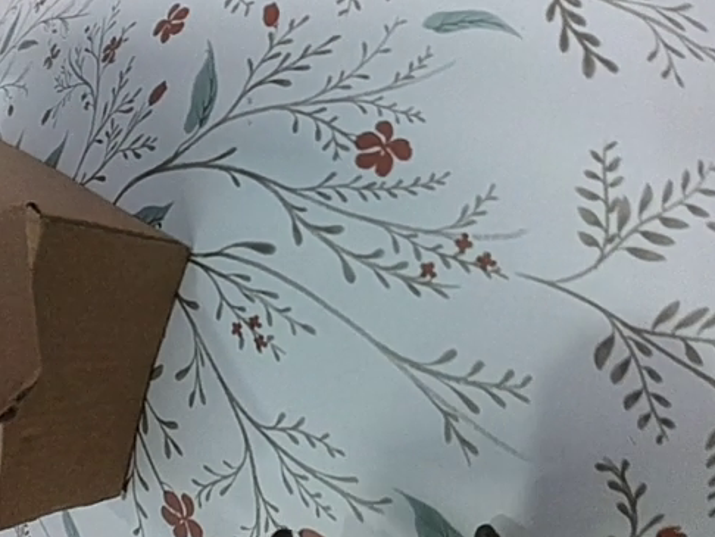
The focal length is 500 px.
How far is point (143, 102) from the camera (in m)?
0.156
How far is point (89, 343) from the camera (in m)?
0.118
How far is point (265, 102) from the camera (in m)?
0.133
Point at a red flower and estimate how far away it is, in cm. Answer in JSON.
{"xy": [378, 147], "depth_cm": 11.8}
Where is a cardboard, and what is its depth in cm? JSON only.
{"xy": [38, 290], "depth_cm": 9.8}
